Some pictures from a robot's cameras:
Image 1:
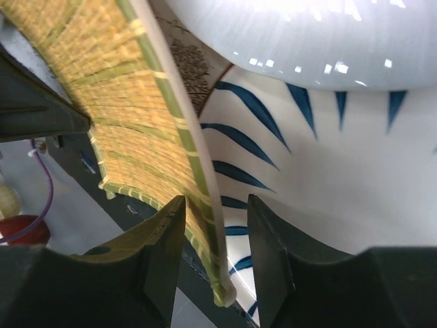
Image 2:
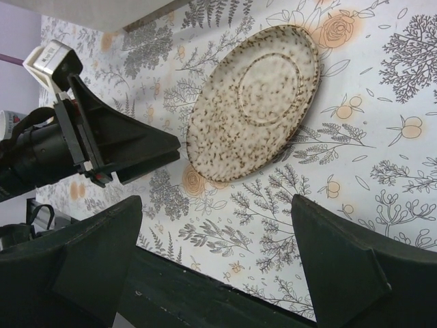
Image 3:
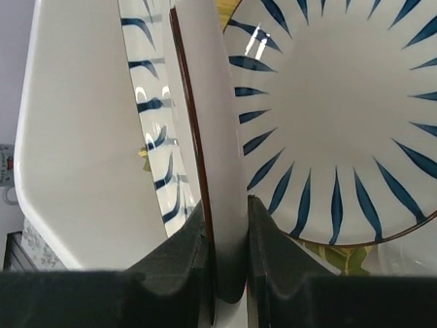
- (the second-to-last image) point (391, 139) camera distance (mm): 190
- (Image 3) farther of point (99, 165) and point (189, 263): point (99, 165)
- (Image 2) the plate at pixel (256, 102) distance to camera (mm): 261
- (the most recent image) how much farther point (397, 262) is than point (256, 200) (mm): 96
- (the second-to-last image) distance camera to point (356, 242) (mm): 82
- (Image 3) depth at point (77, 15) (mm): 288
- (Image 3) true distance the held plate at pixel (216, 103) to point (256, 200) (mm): 55
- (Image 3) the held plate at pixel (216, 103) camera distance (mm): 90
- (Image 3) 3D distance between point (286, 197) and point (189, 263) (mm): 203
